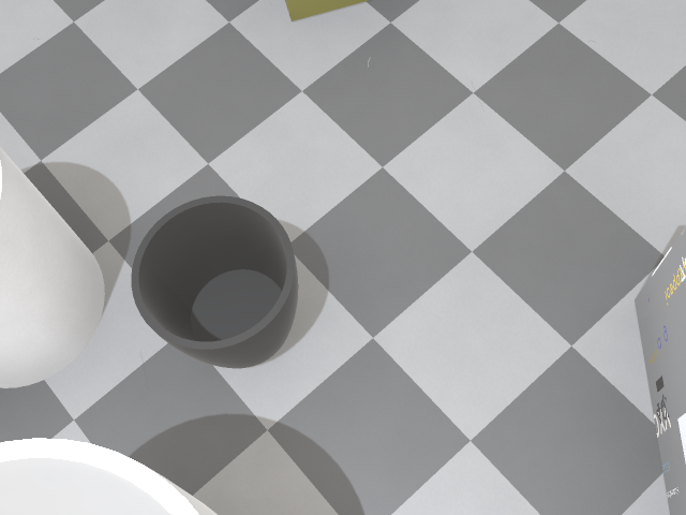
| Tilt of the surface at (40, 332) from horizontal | 89° |
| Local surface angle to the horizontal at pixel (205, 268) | 77° |
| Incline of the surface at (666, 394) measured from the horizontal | 90° |
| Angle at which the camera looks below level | 66° |
